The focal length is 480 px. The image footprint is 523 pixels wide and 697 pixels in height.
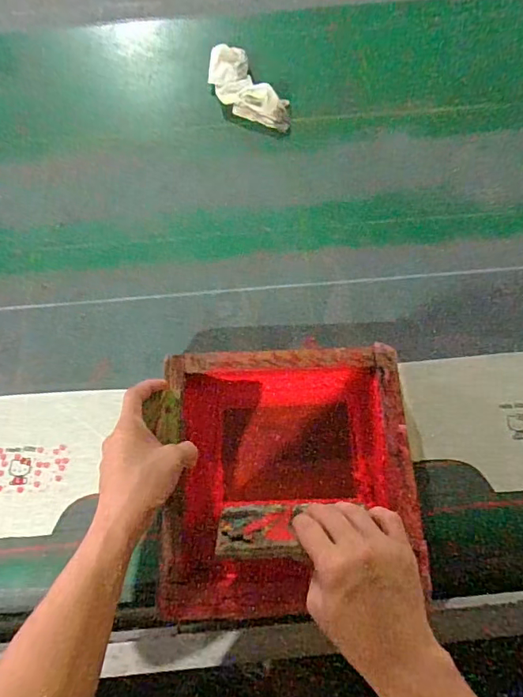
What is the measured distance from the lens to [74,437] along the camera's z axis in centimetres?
54.0

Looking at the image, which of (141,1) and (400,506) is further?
(141,1)

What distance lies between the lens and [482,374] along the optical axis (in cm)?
56.5

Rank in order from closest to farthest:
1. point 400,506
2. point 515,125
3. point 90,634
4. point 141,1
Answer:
1. point 90,634
2. point 400,506
3. point 515,125
4. point 141,1

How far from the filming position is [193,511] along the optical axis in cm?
49.8

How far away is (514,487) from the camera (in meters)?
0.518

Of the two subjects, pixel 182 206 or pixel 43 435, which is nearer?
pixel 43 435

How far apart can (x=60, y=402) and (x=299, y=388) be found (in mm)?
275

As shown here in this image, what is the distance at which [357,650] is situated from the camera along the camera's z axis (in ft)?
1.151

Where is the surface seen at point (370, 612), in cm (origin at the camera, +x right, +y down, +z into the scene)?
(7.9, 19.2, 35.3)

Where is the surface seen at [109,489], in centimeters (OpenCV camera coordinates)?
(-12.8, 11.9, 40.8)

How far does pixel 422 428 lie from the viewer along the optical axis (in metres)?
0.550

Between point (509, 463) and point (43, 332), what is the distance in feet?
1.835

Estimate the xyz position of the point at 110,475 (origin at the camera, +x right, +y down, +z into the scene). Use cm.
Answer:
(-13.1, 11.0, 41.8)

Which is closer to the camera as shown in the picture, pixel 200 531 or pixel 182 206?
pixel 200 531

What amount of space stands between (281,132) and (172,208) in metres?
0.194

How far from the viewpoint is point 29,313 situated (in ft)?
1.964

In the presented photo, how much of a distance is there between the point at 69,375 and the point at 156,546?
0.222 m

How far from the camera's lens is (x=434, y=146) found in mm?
674

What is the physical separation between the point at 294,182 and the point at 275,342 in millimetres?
234

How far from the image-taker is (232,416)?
0.543m

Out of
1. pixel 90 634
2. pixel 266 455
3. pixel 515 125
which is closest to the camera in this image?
pixel 90 634

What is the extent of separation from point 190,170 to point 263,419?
0.365 meters
